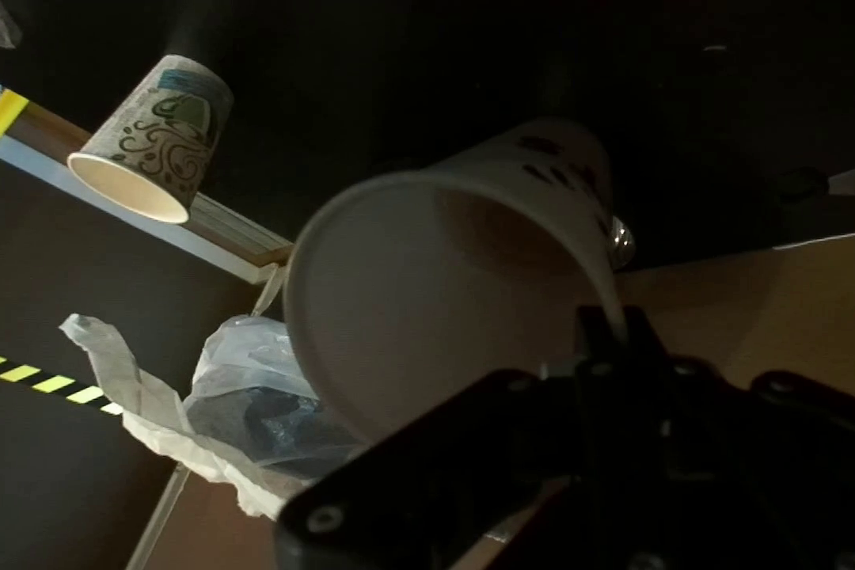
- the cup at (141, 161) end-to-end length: 128 millimeters
